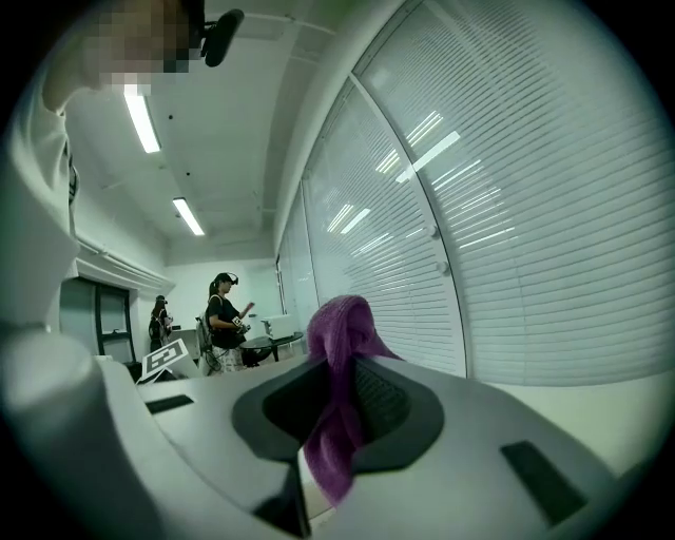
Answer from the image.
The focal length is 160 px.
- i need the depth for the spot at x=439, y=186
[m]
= 0.391
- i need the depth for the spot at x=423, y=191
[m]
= 0.423
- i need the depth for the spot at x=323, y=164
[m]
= 1.099
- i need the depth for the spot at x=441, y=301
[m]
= 0.425
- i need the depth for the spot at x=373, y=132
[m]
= 0.580
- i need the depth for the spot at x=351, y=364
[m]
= 0.092
